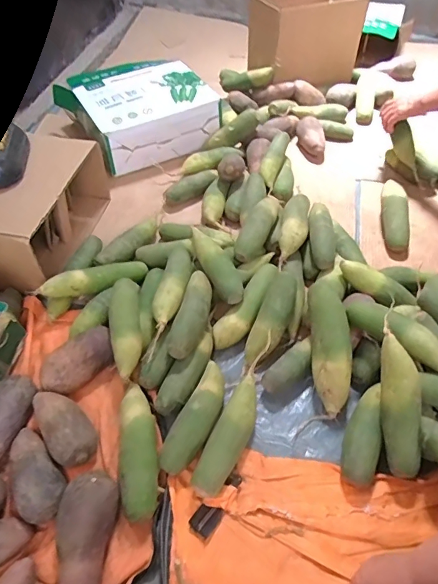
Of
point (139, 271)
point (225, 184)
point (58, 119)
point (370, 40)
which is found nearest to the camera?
point (139, 271)

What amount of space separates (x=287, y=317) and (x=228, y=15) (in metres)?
1.832

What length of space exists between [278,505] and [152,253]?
0.570 meters

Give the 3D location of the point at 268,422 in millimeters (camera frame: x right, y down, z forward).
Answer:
(87, 229, 758)

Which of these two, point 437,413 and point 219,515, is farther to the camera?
point 437,413

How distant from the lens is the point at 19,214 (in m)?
0.847

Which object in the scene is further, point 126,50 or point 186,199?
point 126,50

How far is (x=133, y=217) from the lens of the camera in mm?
1207

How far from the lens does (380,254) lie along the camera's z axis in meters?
1.024

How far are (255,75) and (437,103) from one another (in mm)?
650

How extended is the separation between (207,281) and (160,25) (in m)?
1.569

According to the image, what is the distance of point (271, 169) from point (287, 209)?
0.536 feet

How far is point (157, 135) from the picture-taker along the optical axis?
1.207 meters

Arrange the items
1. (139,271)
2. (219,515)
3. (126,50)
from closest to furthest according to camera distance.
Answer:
(219,515), (139,271), (126,50)

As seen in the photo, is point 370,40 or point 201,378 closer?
point 201,378

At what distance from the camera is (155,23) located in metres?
1.901

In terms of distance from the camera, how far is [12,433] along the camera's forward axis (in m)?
0.701

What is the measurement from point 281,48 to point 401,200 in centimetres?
71.6

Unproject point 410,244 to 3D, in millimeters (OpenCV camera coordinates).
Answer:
(462, -114, 1040)

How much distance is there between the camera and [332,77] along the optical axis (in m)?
1.561

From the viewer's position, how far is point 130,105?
1.201 m

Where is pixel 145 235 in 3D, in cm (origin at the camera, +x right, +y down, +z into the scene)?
(-17.1, -13.0, 99.5)

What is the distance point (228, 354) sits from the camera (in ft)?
2.810
